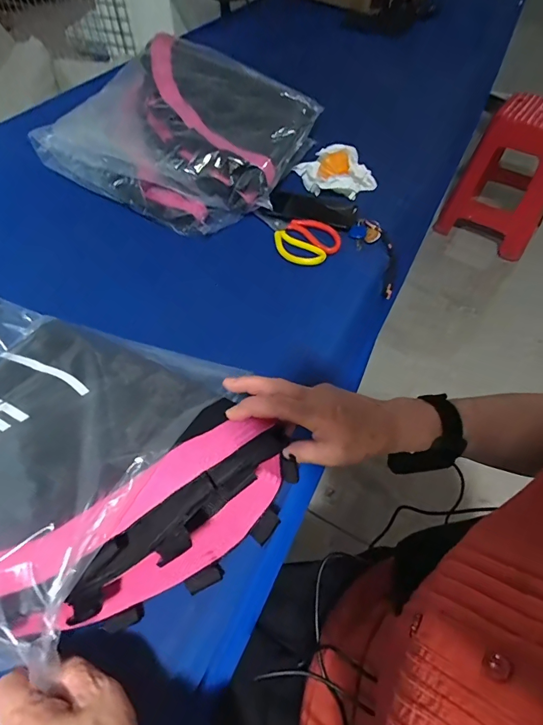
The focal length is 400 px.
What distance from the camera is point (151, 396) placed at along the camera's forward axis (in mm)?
405

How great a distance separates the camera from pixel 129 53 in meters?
1.790

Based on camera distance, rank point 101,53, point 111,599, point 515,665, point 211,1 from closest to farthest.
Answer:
1. point 515,665
2. point 111,599
3. point 211,1
4. point 101,53

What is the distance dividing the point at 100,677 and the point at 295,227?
2.128 feet

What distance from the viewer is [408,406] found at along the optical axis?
15.93 inches

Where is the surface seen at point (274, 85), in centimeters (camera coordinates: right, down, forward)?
(0.7, -57.1, 82.4)

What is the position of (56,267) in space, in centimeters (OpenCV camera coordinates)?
(-50.7, -22.3, 93.9)

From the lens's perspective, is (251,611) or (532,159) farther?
(532,159)

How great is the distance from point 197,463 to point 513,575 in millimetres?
234

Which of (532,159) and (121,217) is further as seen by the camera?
(532,159)

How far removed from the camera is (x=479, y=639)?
222 millimetres

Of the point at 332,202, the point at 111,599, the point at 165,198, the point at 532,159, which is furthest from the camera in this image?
the point at 532,159

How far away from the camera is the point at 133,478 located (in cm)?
33.4

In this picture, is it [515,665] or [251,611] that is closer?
[515,665]

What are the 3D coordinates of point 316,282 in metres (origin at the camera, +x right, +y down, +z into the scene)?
(0.090, -0.162, 0.809)

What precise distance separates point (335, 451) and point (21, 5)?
2.397 meters

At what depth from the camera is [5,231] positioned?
2.901 ft

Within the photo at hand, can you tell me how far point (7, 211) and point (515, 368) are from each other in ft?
5.749

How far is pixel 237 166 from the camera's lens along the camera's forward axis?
0.672 meters

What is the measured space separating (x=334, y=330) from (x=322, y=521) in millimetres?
573

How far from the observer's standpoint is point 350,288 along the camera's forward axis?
79.0 cm

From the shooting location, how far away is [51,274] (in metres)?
0.946

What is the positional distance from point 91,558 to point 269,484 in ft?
0.556
